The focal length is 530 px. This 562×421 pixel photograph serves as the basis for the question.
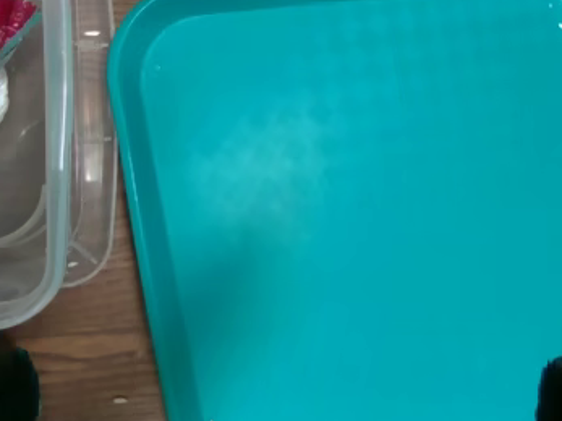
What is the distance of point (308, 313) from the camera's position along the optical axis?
11.26 inches

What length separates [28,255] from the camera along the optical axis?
0.252 m

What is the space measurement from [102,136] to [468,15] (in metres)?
0.220

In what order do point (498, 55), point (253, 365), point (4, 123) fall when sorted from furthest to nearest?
point (498, 55) > point (253, 365) > point (4, 123)

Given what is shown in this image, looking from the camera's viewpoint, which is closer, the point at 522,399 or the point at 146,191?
the point at 146,191

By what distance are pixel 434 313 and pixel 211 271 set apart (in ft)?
0.427

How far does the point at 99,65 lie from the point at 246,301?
0.141m

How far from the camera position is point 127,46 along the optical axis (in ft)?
0.833

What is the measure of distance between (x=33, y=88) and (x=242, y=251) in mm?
130

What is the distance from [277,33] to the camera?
0.280 meters

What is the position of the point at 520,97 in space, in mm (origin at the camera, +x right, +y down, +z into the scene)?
(146, -68, 314)

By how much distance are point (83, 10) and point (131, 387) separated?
0.190 metres

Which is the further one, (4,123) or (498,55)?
(498,55)

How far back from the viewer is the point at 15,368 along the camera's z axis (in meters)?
0.090

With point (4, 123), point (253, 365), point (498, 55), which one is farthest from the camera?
point (498, 55)

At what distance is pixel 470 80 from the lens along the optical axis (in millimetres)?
307

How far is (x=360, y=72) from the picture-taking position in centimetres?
29.1

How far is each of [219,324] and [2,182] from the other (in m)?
0.126

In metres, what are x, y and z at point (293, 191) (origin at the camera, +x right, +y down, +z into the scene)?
(0.007, -0.010, 0.284)

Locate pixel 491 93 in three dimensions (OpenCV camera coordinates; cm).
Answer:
(12.6, -7.0, 31.0)

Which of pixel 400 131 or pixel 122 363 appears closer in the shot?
pixel 122 363

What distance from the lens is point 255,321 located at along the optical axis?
0.280 metres

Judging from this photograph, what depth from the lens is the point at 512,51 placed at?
1.025 feet
